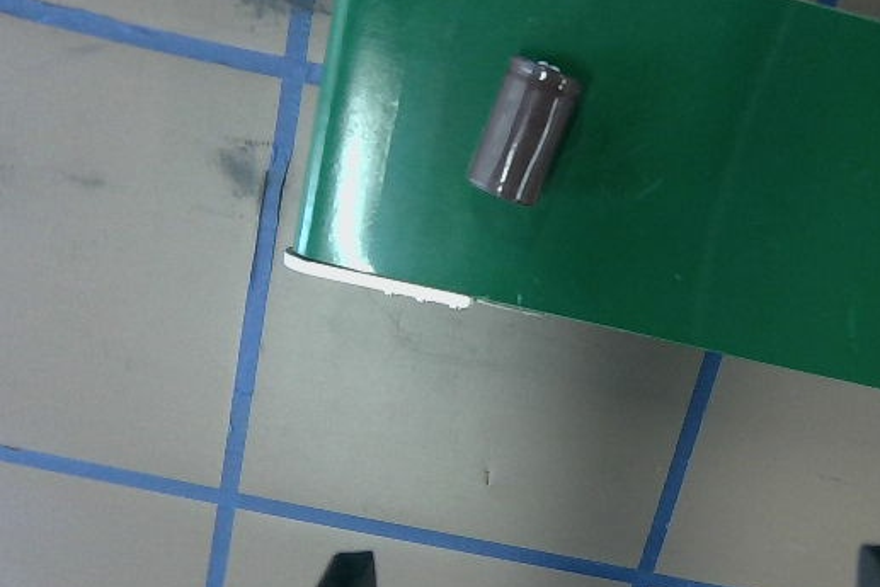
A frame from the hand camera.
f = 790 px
Q1. how long the capacitor is (m)? Return JSON.
A1. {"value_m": 0.054}

Q2. How much jaw opening does the capacitor require (m)? Return JSON.
A2. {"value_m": 0.029}

